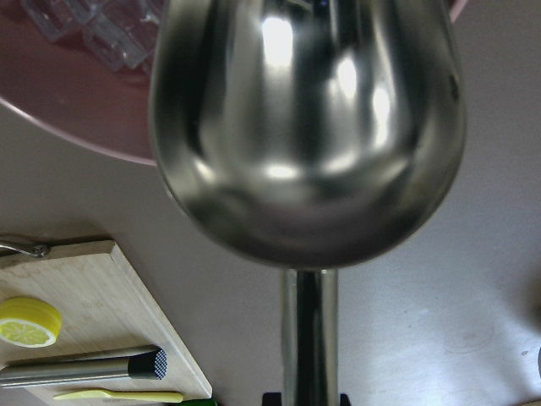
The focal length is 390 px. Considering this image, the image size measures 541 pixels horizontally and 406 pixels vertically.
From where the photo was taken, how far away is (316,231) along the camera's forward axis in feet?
0.39

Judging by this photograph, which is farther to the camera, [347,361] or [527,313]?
[347,361]

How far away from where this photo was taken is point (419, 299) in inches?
16.59

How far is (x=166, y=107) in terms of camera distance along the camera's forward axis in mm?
119

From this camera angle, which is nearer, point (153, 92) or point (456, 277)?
point (153, 92)

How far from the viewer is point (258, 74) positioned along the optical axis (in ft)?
0.39

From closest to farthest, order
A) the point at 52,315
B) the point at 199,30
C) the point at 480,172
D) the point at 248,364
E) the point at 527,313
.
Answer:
the point at 199,30 < the point at 480,172 < the point at 52,315 < the point at 527,313 < the point at 248,364

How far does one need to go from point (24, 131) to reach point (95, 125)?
0.451 feet

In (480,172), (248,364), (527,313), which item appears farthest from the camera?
(248,364)

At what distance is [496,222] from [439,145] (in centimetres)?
25.7

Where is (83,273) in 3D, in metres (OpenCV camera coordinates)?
(-0.171, 0.065, 0.354)

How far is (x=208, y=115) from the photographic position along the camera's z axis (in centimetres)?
12.0

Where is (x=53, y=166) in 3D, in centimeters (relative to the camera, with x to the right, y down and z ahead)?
(-16.3, -2.7, 29.2)

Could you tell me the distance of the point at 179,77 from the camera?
118mm

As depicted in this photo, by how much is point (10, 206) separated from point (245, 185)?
0.29 metres

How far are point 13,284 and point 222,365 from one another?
27.5 cm

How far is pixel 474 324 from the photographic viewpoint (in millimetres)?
460

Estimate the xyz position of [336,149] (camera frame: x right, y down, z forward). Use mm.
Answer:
(21, -17, 123)

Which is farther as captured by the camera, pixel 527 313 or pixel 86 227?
pixel 527 313

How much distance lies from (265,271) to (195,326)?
0.430 feet

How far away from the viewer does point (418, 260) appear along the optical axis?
376 mm

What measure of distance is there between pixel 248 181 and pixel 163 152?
0.091 feet

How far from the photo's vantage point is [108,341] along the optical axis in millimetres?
439
